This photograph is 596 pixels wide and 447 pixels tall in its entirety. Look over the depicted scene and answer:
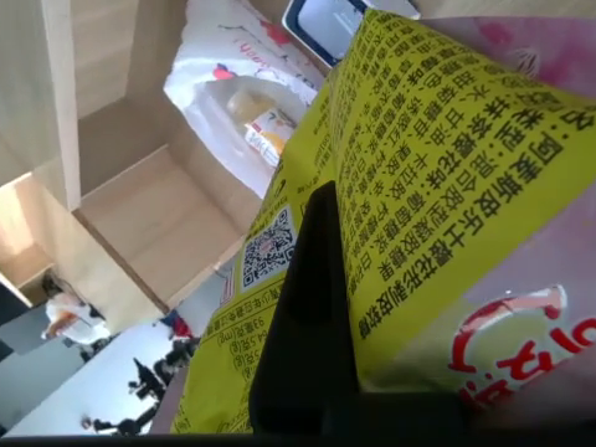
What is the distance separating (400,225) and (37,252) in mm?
1855

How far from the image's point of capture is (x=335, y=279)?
8.5 centimetres

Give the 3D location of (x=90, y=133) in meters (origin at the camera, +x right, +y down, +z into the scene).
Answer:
(-0.442, -0.193, 0.883)

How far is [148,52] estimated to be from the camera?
0.783 meters

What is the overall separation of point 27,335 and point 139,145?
1638mm

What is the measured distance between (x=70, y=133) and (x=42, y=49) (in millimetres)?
188

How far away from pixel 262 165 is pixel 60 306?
1.732 metres

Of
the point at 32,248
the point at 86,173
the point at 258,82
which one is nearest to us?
the point at 258,82

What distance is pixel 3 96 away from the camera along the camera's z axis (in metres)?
0.610

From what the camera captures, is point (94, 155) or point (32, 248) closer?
point (94, 155)

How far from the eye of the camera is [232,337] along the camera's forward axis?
11.9 centimetres

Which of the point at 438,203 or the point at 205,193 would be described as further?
the point at 205,193

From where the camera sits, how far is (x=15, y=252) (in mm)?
1535

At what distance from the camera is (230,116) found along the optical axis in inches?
25.41

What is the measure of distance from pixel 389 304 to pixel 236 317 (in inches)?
2.47

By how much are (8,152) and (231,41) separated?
24.10 inches

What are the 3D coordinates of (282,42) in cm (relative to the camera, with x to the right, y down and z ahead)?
(-1.8, -23.0, 51.4)

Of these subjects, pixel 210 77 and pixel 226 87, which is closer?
pixel 210 77

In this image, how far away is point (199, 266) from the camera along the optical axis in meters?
0.953

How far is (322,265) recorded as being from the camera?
0.090 metres

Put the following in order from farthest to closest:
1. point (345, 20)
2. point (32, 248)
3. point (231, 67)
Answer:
1. point (32, 248)
2. point (231, 67)
3. point (345, 20)

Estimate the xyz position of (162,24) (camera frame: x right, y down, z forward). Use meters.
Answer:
(-0.233, -0.345, 0.706)

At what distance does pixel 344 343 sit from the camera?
2.90 inches
